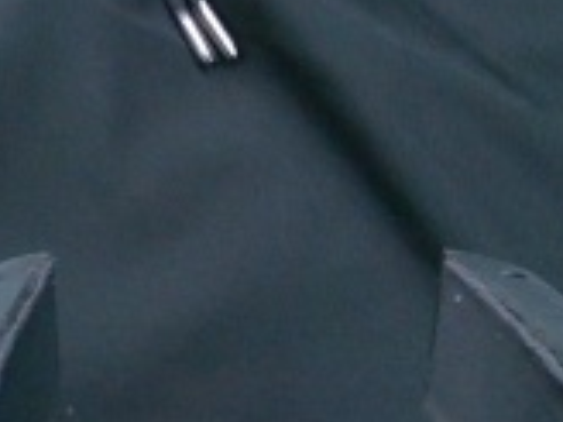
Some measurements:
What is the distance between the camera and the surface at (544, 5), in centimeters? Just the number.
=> 27.3
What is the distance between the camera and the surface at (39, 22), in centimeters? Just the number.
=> 23.2
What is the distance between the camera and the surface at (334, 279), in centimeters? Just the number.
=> 20.3
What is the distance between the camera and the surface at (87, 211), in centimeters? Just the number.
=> 20.3
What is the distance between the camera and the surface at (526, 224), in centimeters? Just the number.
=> 22.2
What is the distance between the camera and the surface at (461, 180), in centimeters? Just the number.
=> 22.4
